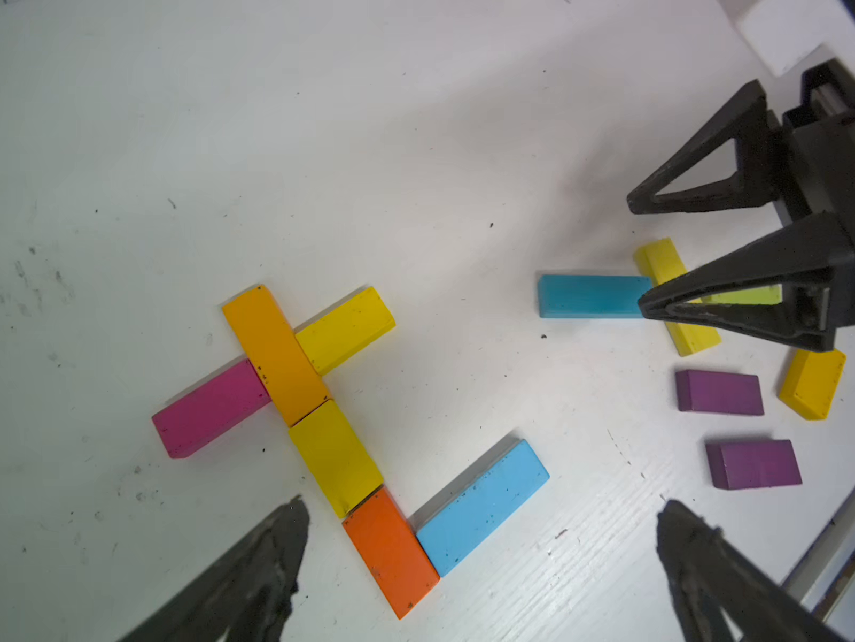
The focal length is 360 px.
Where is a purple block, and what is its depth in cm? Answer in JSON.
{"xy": [748, 464], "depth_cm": 25.5}
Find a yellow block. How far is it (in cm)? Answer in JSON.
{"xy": [342, 466], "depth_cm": 22.3}
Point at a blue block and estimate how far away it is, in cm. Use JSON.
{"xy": [467, 520], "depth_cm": 22.3}
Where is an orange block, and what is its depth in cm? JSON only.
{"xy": [378, 529], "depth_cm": 21.6}
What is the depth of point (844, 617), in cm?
24.6
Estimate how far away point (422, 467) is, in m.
0.242
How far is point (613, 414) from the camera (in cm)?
26.6
